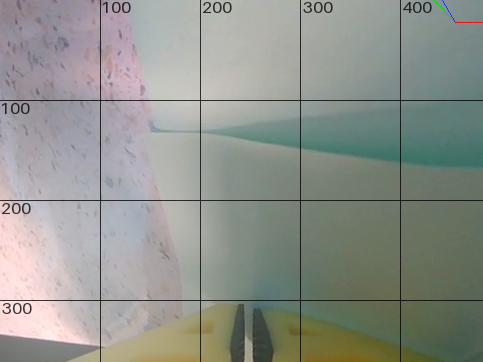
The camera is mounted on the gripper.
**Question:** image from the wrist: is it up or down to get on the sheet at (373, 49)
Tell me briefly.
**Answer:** Up in the wrist-cam view.

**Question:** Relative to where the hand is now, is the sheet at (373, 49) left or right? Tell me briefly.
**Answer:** That's right.

